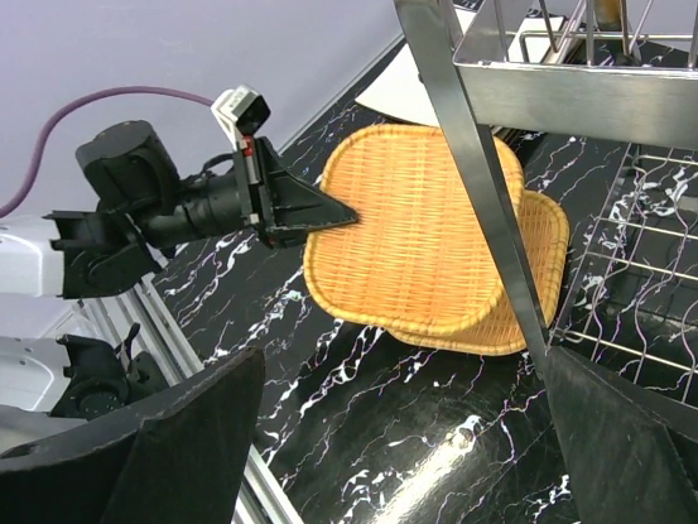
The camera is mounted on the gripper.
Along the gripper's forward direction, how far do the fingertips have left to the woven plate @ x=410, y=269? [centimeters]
25.1 centimetres.
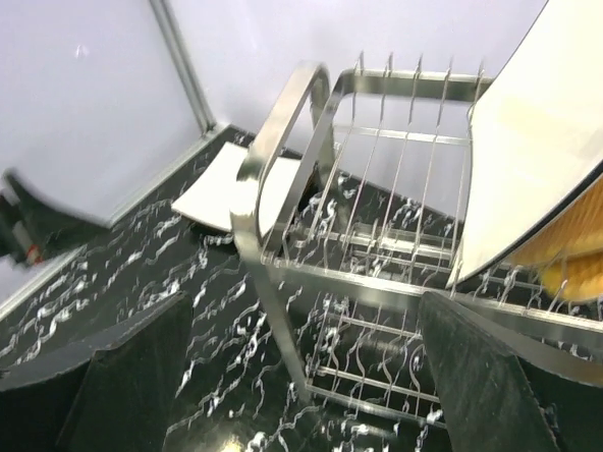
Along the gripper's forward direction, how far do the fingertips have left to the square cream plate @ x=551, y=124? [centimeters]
13.5 centimetres.
